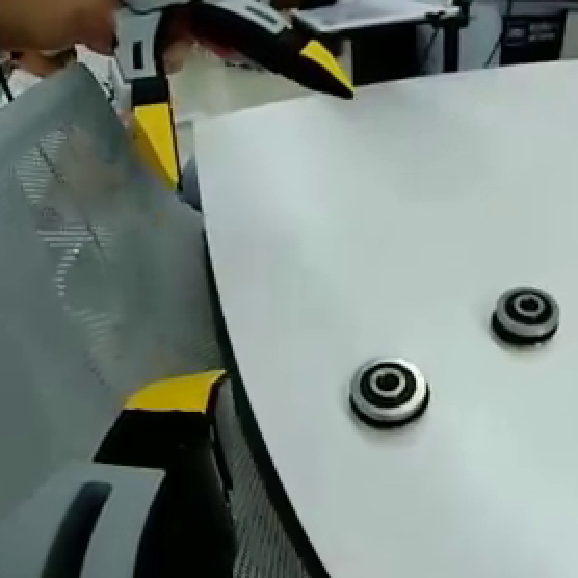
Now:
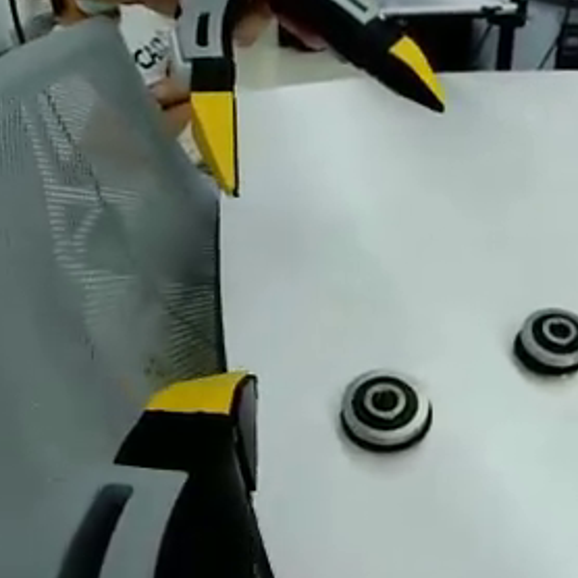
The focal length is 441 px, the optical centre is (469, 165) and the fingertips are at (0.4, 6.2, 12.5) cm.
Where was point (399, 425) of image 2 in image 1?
[401, 403]
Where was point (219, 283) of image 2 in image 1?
[215, 299]
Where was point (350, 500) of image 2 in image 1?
[366, 473]
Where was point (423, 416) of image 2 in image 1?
[421, 393]
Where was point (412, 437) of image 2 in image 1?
[414, 412]
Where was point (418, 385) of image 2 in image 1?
[415, 367]
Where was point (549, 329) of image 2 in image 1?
[520, 305]
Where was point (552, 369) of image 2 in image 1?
[525, 339]
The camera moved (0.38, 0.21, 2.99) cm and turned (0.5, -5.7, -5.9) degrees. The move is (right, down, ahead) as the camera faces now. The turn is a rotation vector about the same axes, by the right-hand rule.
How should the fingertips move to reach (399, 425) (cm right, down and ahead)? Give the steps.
In image 1: (401, 403)
Lens distortion: too large to triangulate
Depth by eye ≈ 17.4 cm
Right of the camera ≈ -3.2 cm
Down from the camera ≈ 11.8 cm
From the fingertips = (right, down, depth) − fingertips = (-3.2, 11.8, 17.4) − (0.4, 6.2, 12.5) = (-3.6, 5.6, 4.9) cm
Would the fingertips close on that exact spot? no
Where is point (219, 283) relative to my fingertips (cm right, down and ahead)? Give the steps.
In image 1: (215, 299)
Lens distortion: too large to triangulate
Depth by eye ≈ 25.8 cm
Right of the camera ≈ -17.0 cm
Down from the camera ≈ 8.0 cm
From the fingertips = (right, down, depth) − fingertips = (-17.0, 8.0, 25.8) − (0.4, 6.2, 12.5) = (-17.4, 1.8, 13.3) cm
Would the fingertips close on that exact spot? no
